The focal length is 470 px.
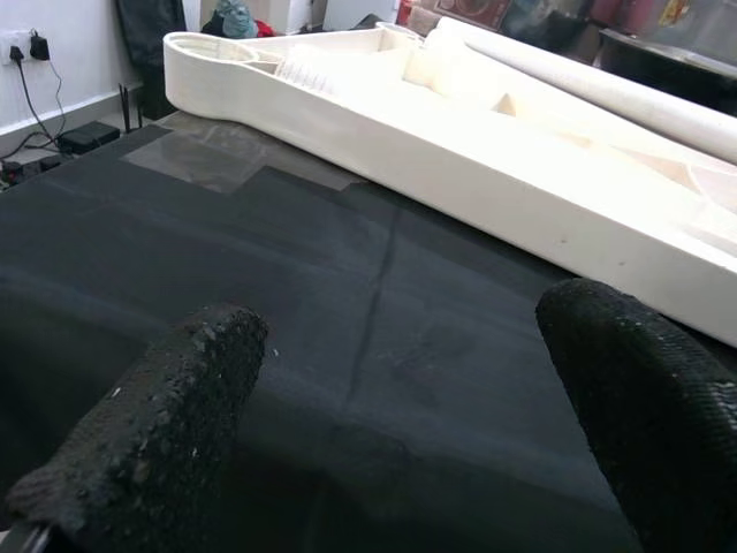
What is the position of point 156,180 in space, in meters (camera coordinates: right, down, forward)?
(-0.106, -0.047, 0.228)

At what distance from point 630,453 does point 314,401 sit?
0.323 feet

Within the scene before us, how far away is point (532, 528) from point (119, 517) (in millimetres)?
124

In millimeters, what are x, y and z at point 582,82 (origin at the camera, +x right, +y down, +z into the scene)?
(218, -203, 488)

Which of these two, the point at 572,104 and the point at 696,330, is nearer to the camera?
the point at 696,330

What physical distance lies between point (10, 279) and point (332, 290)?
0.367 ft

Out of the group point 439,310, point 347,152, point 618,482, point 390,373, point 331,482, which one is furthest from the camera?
point 347,152

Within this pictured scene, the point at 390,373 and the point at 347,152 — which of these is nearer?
the point at 390,373

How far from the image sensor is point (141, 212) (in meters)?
0.203

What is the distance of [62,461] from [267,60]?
31.6cm

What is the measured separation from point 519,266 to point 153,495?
234 millimetres

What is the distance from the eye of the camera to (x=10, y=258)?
162mm

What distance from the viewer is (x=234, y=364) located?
0.274ft

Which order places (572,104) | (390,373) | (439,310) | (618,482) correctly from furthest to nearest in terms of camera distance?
(572,104) → (439,310) → (390,373) → (618,482)

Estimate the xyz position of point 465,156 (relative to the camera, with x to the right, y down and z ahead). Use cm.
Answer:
(5.0, -6.5, 25.2)

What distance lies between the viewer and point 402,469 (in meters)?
0.141

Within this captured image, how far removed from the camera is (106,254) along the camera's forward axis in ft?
0.579

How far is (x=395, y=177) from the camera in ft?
0.912

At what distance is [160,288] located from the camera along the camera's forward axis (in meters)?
0.170

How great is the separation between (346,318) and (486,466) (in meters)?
0.074

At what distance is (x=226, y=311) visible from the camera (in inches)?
3.46

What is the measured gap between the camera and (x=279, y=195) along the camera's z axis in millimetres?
251

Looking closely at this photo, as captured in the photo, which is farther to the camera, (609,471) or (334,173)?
(334,173)
